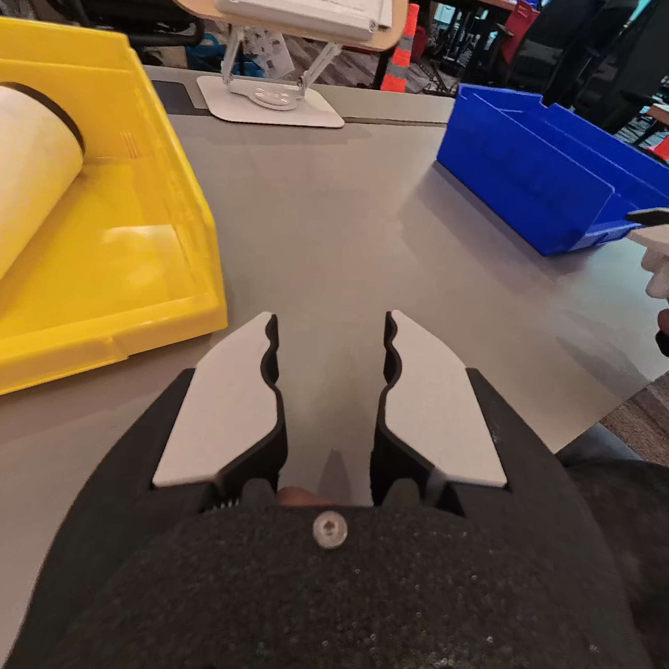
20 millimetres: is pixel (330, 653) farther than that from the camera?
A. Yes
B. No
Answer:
A
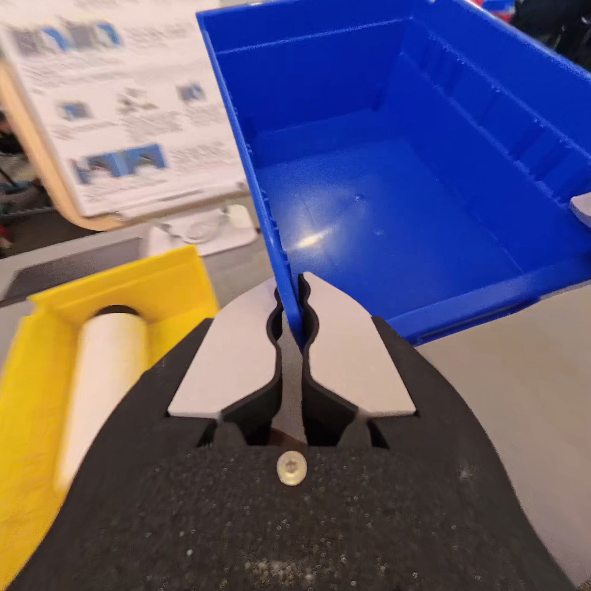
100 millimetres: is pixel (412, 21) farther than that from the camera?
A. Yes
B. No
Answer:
A
